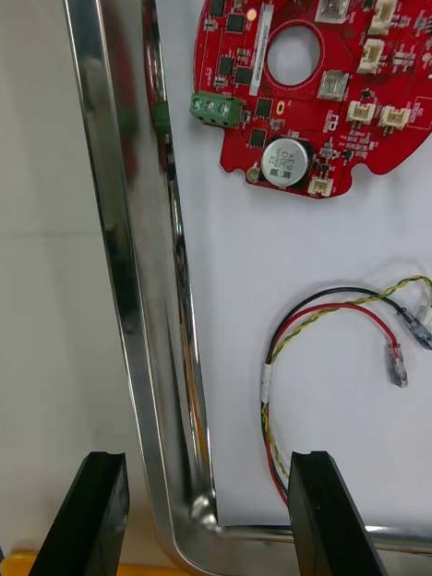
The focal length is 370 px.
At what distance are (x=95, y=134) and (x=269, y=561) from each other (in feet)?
0.78

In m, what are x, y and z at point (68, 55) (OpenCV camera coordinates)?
(-0.060, -0.094, 0.144)

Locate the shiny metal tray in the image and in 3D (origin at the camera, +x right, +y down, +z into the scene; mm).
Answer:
[125,269], at (-35, -7, 141)

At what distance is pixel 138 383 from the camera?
0.16m

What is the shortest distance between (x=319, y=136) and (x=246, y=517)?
0.714ft

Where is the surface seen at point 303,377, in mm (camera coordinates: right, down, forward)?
(43, 44, 182)

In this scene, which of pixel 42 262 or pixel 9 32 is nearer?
pixel 9 32

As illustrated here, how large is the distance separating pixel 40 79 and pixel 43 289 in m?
0.10

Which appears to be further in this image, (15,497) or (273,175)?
(15,497)

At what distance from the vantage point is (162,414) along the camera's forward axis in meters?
0.17

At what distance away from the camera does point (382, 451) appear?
0.634 ft

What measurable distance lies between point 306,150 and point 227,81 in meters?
0.04

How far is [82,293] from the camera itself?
0.601ft

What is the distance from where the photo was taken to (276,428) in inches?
7.73

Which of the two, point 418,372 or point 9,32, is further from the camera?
point 418,372

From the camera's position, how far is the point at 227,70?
133mm

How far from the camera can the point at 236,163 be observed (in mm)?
145

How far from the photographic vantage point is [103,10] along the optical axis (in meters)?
0.11
